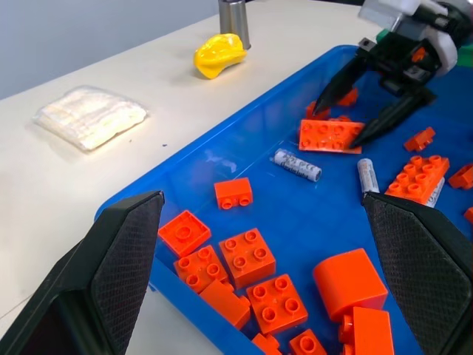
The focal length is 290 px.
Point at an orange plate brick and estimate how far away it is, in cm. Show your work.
Pixel: (349, 281)
Endpoints: (321, 296), (376, 274)
Span in the image = √((376 - 321)² + (296 - 274)²) = 59 px
Real span ≈ 3.4 cm
Distance from the camera = focal length × real span / span in the image = 290 × 3.4 / 59 = 16.7 cm
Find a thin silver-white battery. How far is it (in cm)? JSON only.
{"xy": [432, 200], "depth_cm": 22.5}
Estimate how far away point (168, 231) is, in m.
0.22
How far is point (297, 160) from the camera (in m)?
0.27
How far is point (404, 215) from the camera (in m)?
0.08
